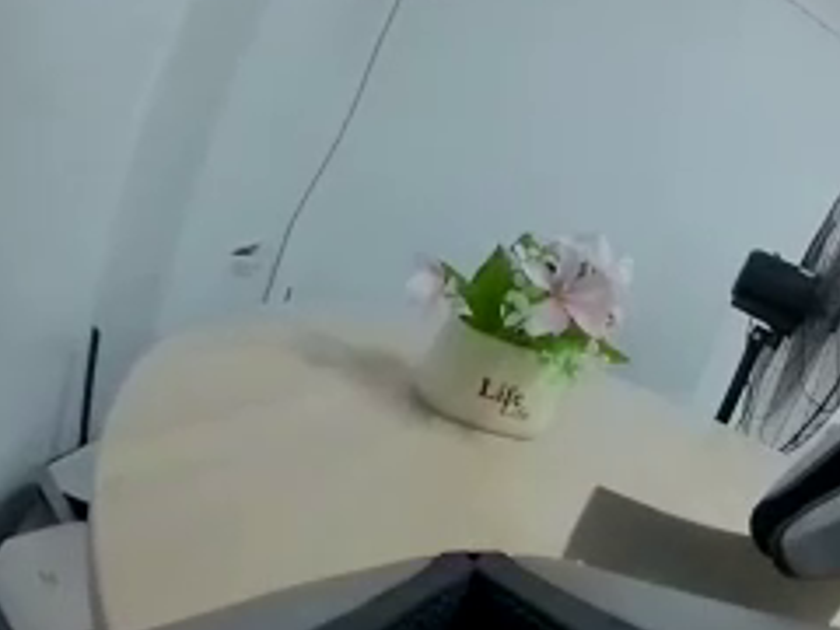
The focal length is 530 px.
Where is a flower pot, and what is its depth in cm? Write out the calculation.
Pixel: (484, 383)
Edge pixels: (426, 357), (556, 410)
Apparent size = sqrt((556 - 426)**2 + (410 - 357)**2) = 140 px
Actual size ~ 11.9 cm
Depth = focal length * actual size / apparent size = 530 * 11.9 / 140 = 45.0 cm
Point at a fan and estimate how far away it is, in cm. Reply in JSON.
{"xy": [820, 316], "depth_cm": 109.6}
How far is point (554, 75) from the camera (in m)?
1.524
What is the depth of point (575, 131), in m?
1.566
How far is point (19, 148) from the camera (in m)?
0.428
